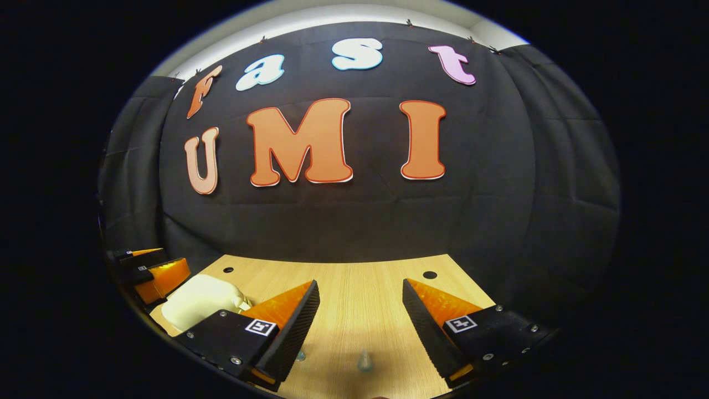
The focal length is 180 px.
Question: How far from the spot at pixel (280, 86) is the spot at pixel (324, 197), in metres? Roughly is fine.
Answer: 0.49m

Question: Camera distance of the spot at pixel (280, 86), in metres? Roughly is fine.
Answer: 0.46m

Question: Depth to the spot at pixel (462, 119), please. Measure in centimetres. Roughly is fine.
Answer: 50cm

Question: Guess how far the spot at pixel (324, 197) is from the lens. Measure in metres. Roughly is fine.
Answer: 0.59m

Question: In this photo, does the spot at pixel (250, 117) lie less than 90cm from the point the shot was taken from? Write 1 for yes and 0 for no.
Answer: 1

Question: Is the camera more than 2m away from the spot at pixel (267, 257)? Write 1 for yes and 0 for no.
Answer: 0

